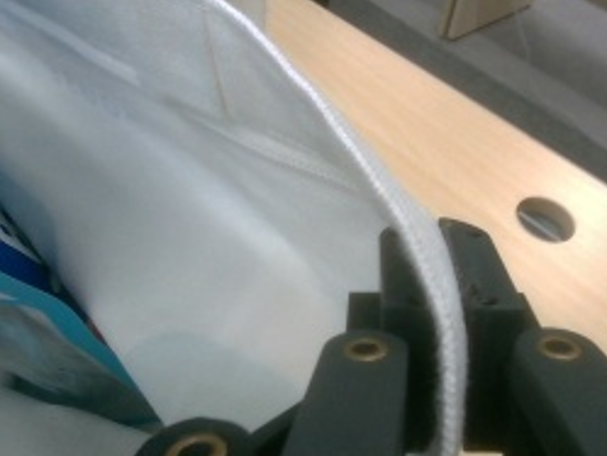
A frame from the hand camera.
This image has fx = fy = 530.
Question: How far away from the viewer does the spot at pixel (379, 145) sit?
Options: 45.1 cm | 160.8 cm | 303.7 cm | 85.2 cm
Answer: 45.1 cm

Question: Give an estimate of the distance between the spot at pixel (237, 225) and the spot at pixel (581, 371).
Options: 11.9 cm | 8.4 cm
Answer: 11.9 cm

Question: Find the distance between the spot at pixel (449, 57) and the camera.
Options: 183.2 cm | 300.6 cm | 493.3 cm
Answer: 183.2 cm

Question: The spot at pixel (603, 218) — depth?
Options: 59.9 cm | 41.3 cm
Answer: 41.3 cm

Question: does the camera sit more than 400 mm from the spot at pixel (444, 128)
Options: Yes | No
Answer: Yes

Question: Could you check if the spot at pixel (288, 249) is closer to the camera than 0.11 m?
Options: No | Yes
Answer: No

